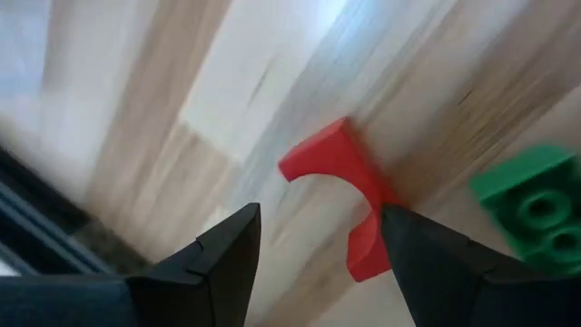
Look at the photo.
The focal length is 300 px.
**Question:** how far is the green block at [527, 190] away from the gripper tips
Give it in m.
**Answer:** 0.073m.

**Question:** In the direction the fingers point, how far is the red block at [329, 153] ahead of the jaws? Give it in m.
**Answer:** 0.025m.

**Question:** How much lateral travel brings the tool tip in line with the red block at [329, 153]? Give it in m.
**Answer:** Right by 0.006m.

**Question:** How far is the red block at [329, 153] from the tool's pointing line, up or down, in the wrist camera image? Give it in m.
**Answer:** Up by 0.017m.

